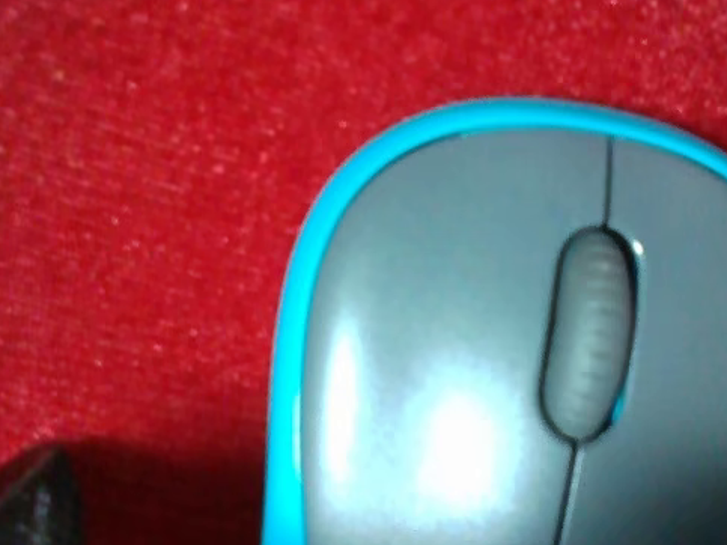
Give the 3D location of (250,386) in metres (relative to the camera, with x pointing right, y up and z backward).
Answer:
(-0.015, -0.015, -0.119)

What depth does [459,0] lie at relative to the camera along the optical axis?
10.0 centimetres

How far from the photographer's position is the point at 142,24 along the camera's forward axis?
0.10 metres

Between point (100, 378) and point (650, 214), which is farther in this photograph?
point (100, 378)

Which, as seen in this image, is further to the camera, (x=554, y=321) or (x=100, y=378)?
(x=100, y=378)

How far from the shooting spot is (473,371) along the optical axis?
8.8 cm

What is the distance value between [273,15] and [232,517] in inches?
2.67

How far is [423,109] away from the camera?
0.345 ft

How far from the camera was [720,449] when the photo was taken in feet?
0.30

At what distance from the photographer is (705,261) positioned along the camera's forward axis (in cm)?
9.2

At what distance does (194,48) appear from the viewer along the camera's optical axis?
0.10m

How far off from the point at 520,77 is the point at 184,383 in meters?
0.06

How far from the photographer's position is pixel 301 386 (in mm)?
92

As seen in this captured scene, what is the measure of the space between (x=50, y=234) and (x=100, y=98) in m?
0.02

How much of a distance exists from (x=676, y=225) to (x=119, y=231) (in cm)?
6.5

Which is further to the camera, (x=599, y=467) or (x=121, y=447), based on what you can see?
(x=121, y=447)

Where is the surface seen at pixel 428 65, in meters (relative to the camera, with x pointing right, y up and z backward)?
(0.007, 0.024, -0.103)

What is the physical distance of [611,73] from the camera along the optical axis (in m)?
0.10

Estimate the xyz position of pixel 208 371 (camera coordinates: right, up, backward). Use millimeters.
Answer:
(-20, -13, -119)

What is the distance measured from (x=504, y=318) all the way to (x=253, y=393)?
0.143 ft
